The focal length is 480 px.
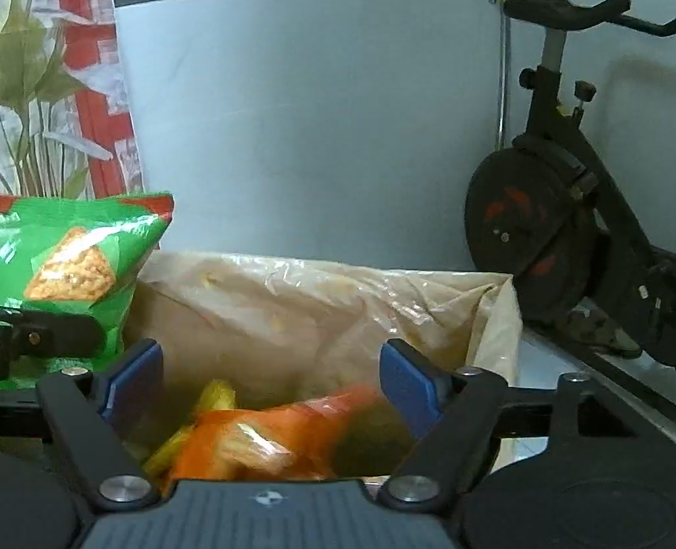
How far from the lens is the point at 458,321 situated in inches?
9.67

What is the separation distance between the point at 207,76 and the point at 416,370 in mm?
1061

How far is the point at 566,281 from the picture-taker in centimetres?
114.1

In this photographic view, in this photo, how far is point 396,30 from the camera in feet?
3.935

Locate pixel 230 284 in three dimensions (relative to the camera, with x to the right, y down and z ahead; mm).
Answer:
(-65, 6, 293)

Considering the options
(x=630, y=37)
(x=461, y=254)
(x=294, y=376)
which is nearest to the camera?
(x=294, y=376)

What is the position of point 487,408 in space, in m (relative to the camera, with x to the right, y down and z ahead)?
(0.027, 0.024, 0.083)

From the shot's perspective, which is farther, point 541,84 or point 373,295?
point 541,84

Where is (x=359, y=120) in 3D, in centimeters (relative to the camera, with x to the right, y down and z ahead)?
(6.2, -40.0, 123.8)

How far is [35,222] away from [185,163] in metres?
0.909

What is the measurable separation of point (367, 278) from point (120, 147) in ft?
2.001

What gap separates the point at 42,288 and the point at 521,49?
152.4 cm

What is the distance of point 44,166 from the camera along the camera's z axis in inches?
23.15

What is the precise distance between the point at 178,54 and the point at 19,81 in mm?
501

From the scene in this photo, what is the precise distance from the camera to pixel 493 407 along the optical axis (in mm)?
84

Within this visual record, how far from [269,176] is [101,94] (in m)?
0.552

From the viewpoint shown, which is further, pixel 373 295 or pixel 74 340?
pixel 373 295

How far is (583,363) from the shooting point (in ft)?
3.978

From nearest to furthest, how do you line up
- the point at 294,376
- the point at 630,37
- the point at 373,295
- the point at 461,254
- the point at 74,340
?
the point at 74,340 < the point at 373,295 < the point at 294,376 < the point at 630,37 < the point at 461,254

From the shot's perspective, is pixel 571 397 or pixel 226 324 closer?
pixel 571 397

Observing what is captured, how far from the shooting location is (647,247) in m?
0.849

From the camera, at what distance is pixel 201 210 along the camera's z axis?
43.91 inches

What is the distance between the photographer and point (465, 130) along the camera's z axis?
140.2 cm
